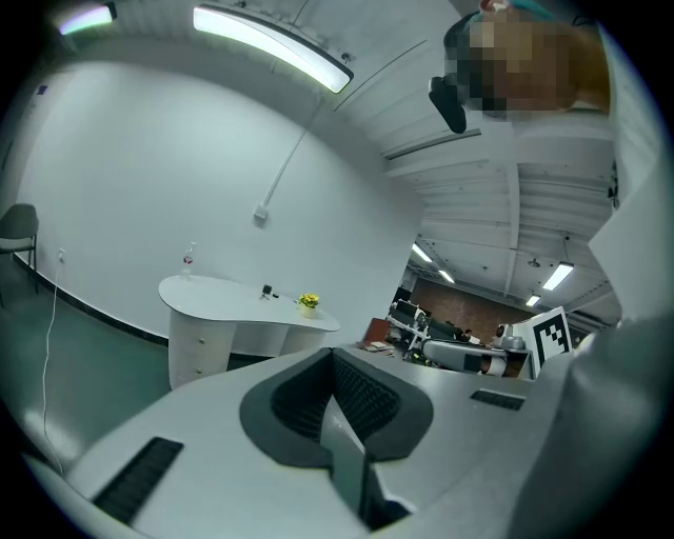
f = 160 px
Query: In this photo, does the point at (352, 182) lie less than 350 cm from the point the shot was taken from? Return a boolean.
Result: true
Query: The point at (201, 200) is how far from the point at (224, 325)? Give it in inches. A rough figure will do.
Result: Around 34 in.
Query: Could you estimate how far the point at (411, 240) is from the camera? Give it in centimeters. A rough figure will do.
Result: Approximately 213 cm.
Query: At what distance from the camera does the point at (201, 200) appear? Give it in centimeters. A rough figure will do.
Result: 86 cm from the camera.
